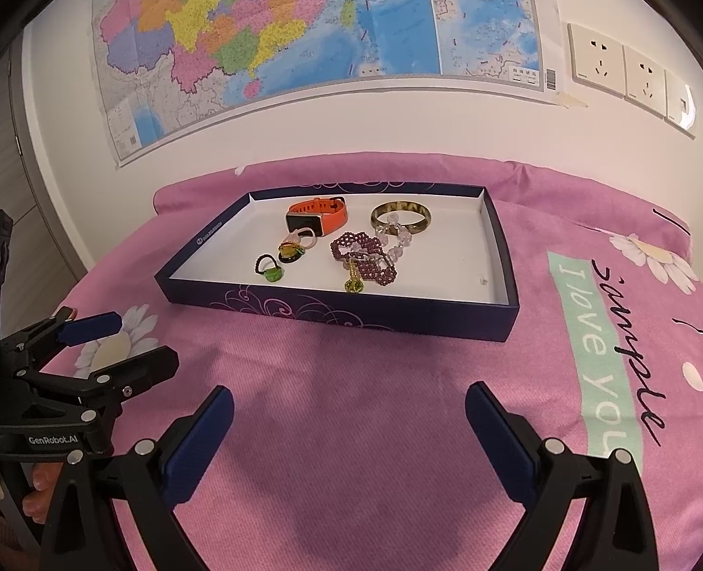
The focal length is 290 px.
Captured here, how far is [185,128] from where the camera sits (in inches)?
16.78

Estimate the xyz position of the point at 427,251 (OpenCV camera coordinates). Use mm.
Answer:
(66, -31, 244)

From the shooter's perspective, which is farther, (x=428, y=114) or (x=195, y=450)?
(x=428, y=114)

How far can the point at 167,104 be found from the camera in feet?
1.293

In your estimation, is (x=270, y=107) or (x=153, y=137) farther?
(x=153, y=137)

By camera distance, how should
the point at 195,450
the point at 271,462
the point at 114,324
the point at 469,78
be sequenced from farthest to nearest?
the point at 469,78 → the point at 114,324 → the point at 271,462 → the point at 195,450

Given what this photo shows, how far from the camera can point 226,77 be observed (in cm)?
34.4

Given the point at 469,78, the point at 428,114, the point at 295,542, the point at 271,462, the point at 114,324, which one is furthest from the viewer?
the point at 428,114

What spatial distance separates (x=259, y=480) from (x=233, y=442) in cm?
2.9

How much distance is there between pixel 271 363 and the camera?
174 millimetres

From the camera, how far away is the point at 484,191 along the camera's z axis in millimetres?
269

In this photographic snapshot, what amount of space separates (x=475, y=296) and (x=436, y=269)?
4.1cm

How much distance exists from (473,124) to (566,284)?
9.43 inches

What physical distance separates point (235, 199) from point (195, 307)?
11.40 inches

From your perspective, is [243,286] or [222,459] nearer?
[222,459]

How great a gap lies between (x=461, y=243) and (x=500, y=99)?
220 mm

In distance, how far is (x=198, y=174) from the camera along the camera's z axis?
1.613 feet

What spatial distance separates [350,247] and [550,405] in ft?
0.669

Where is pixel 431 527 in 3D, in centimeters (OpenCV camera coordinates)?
(3.6, 10.5, 8.8)

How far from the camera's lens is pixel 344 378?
15.9 cm

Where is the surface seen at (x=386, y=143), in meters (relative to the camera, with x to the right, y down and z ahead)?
(0.049, -0.201, 0.364)

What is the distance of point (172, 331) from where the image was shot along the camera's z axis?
21.1 centimetres

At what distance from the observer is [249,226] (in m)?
0.333
